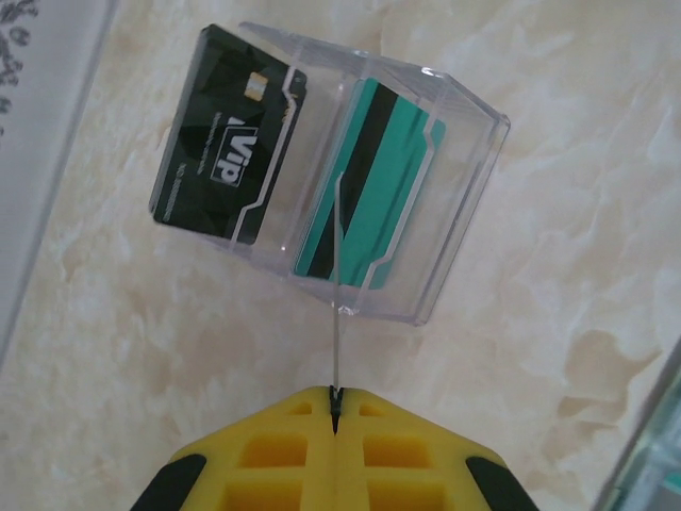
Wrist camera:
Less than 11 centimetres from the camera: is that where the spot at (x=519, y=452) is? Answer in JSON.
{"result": false}
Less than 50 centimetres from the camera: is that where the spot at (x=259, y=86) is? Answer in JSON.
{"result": true}
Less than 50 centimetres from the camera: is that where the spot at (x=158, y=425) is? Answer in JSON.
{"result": true}
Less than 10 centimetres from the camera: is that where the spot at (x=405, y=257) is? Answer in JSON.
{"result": false}
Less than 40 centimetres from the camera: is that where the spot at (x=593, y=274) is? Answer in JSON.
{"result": true}
